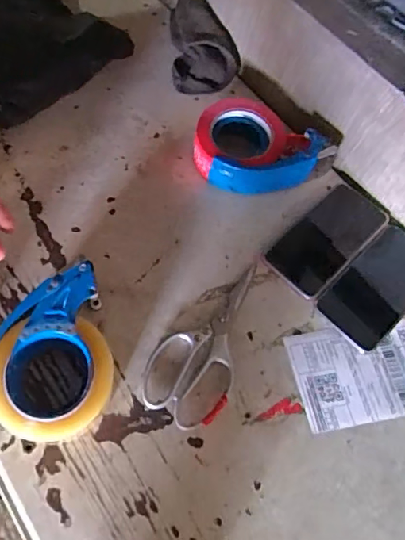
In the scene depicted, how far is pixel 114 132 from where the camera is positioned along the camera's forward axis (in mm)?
647

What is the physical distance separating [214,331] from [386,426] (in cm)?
19.8

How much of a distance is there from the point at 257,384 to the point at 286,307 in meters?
0.095

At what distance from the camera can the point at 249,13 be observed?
0.634 metres

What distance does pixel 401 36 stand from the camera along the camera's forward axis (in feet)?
1.806

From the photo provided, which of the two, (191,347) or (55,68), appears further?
(55,68)

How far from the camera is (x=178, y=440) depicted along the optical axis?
503 mm

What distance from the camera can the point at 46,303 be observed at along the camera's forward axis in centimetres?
47.6

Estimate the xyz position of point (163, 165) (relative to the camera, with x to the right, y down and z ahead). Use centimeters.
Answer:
(-5.3, -14.0, 63.6)

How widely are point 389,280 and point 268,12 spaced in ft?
1.378

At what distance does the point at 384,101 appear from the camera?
1.813ft

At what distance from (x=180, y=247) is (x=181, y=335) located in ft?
0.364

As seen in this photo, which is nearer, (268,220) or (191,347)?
(191,347)

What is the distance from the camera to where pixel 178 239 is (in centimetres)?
59.5

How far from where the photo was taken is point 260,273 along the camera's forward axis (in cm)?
58.9

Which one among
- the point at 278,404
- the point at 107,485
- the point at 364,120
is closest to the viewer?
the point at 107,485

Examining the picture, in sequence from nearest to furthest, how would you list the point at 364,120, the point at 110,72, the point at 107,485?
the point at 107,485 → the point at 364,120 → the point at 110,72

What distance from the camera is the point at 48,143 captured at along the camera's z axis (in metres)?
0.623

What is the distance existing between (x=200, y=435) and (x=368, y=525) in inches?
6.87

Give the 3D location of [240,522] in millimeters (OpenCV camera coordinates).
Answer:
(33, 231, 484)

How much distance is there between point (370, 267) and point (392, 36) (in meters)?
0.325

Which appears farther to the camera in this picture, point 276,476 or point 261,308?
point 261,308

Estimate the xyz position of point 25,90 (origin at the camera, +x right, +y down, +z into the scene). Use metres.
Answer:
(-0.224, -0.228, 0.582)
